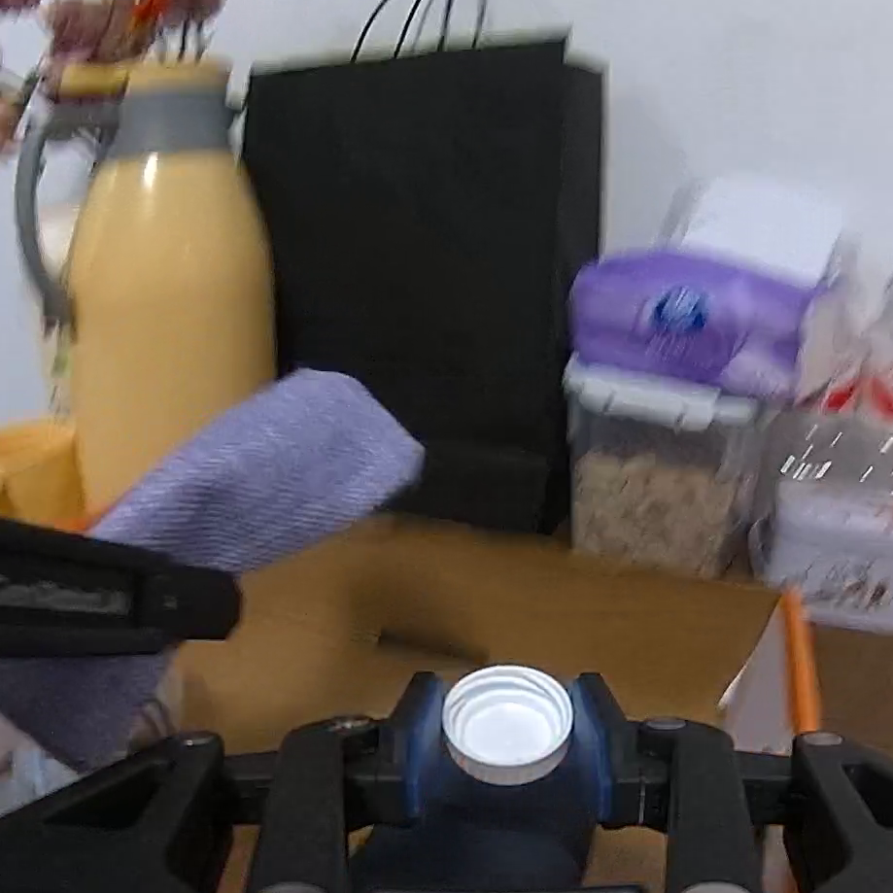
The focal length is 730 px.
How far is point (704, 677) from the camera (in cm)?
31.6
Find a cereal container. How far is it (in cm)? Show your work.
Location: (664, 456)
Edge pixels: (572, 454), (751, 492)
Size in the image = √((751 - 572)² + (492 - 454)²) = 183 px
True size ≈ 10.9 cm
Depth = focal length × true size / size in the image = 730 × 10.9 / 183 = 43.5 cm
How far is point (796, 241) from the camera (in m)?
0.377
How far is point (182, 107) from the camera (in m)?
0.332
